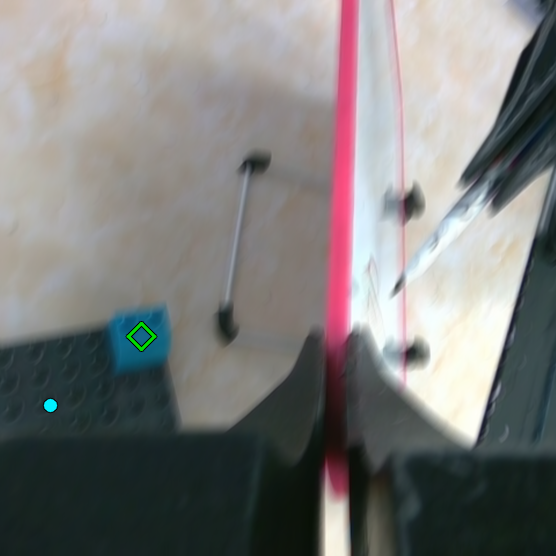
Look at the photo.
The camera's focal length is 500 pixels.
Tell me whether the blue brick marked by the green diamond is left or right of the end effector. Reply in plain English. Horizontally, the blue brick marked by the green diamond is offset from the gripper to the left.
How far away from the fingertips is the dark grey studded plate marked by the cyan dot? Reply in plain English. The dark grey studded plate marked by the cyan dot is located 0.228 meters from the end effector's fingertips.
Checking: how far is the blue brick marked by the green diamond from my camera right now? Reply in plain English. The distance from the camera to the blue brick marked by the green diamond is 0.299 meters.
